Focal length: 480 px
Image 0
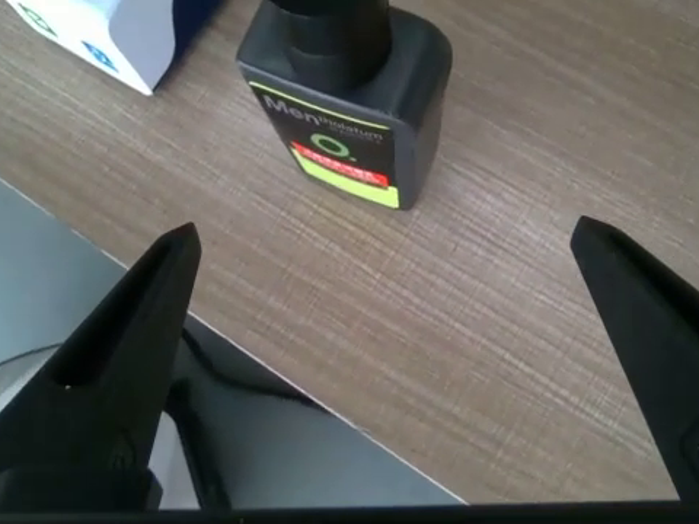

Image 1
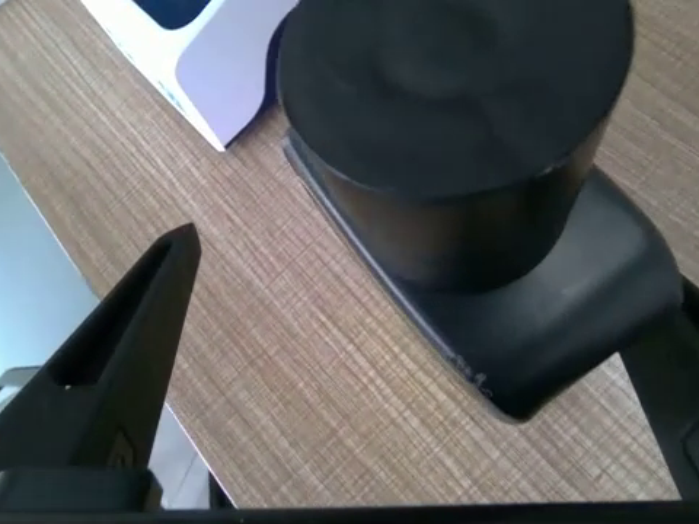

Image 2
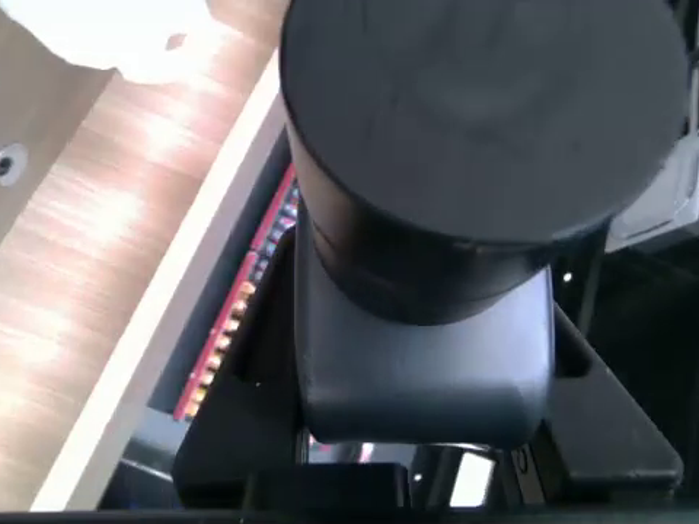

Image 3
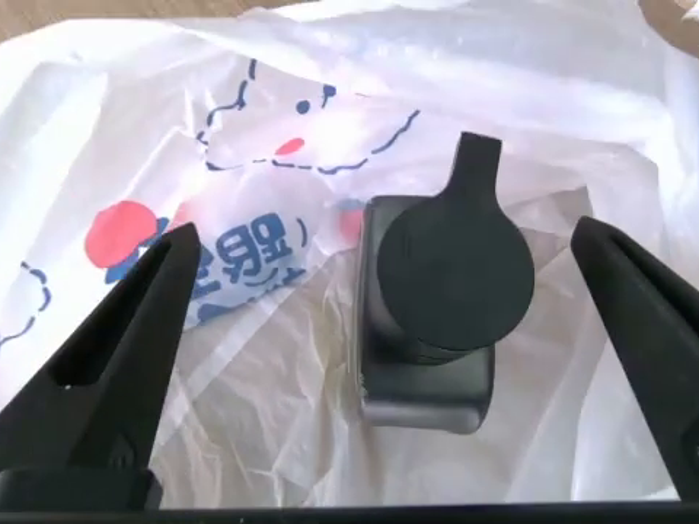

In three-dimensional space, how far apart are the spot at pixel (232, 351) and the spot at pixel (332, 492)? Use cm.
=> I get 7.7 centimetres.
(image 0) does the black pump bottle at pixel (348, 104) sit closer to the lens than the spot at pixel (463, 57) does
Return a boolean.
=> True
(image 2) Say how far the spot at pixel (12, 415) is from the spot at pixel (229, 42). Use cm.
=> It comes to 56.3 centimetres.
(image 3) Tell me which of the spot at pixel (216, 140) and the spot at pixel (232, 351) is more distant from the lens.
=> The spot at pixel (232, 351) is the more distant one.
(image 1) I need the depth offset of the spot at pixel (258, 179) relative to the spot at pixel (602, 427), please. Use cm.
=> It's 5.5 centimetres farther away.
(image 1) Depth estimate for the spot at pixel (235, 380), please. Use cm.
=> Roughly 18.1 centimetres.
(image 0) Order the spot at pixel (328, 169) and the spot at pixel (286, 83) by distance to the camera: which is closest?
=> Pretty sure it's the spot at pixel (286, 83).
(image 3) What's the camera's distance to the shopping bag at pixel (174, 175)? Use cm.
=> 18.3 centimetres or so.
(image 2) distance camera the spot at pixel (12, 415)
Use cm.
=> Approximately 53.2 centimetres.
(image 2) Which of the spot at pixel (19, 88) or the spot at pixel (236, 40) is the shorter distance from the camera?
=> The spot at pixel (19, 88) is nearer the lens.
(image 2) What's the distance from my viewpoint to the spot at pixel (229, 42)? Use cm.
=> It's roughly 69.4 centimetres from the lens.
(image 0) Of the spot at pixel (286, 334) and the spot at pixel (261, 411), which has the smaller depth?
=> The spot at pixel (286, 334), I think.
